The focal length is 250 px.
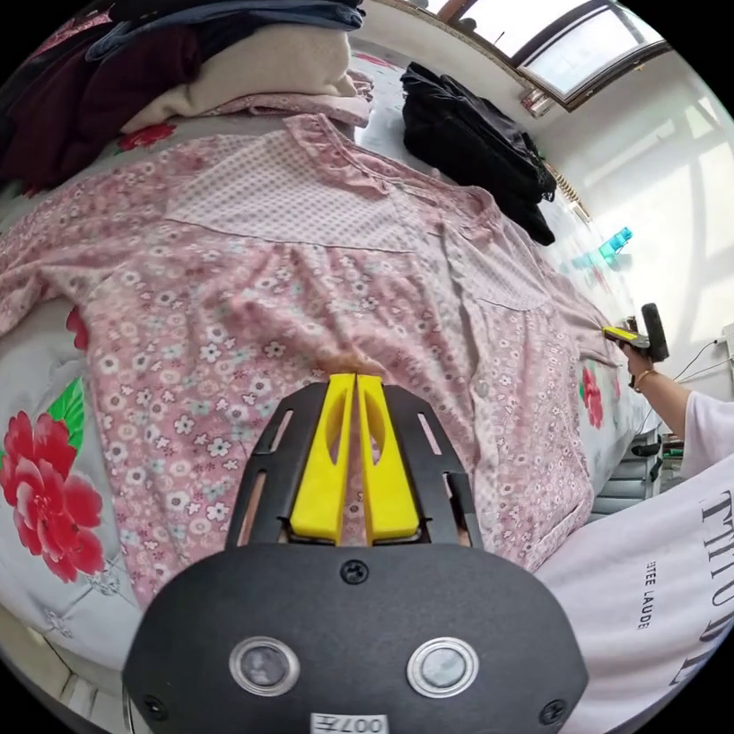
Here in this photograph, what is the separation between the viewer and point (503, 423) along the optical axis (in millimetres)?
266

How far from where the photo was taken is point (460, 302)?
11.41 inches

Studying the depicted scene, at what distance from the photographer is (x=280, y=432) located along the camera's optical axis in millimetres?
84

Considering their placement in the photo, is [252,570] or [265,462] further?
[265,462]

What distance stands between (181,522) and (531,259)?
0.633 metres

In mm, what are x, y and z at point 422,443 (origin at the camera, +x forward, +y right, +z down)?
(83, 19, 26)

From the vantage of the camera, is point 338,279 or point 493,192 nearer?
point 338,279

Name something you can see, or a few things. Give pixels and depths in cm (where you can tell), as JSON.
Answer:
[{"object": "pink floral jacket", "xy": [266, 296], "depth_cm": 19.7}, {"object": "black garment", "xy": [475, 135]}]

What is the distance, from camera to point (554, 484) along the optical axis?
276mm

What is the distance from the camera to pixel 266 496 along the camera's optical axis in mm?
63

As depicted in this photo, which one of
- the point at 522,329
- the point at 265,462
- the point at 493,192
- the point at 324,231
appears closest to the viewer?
the point at 265,462

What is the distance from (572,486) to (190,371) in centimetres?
53.5

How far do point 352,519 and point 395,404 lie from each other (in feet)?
0.446

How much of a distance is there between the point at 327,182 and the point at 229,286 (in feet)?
0.647

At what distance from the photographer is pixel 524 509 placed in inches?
9.50

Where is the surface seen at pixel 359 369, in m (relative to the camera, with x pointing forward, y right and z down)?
(0.211, -0.006, 0.002)

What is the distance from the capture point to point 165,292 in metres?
0.165

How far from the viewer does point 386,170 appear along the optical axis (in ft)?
1.018
